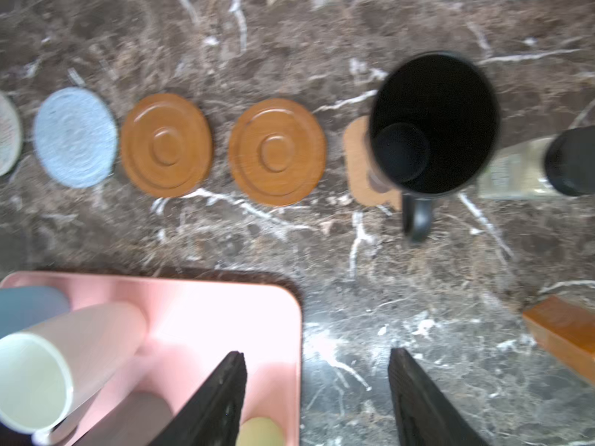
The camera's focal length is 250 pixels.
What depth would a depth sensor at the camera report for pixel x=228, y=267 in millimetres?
Roughly 305mm.
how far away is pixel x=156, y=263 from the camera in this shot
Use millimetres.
About 320mm.
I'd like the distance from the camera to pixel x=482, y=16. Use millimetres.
Around 242mm.
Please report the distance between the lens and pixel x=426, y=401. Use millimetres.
I'd estimate 65mm.
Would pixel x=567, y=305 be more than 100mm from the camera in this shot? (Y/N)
Y
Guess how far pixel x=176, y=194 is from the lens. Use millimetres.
Its depth is about 298mm.
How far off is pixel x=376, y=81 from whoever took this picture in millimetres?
About 263mm from the camera.
